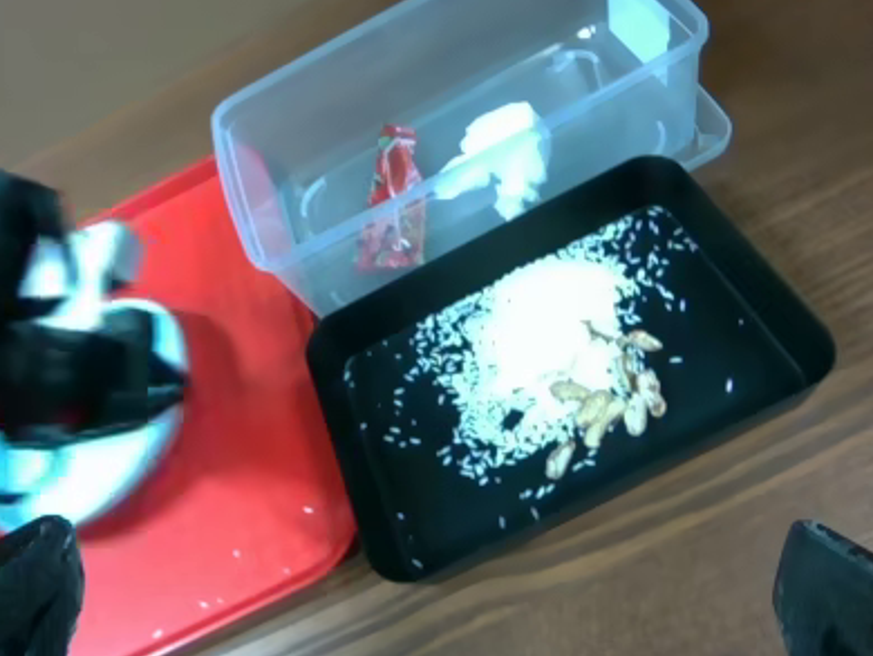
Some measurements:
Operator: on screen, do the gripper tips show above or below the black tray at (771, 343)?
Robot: below
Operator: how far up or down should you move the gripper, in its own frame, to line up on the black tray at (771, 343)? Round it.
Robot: down by 0.13 metres
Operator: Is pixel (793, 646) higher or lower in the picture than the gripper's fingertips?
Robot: lower
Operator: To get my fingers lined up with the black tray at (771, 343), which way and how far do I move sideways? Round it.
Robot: right by 0.19 metres
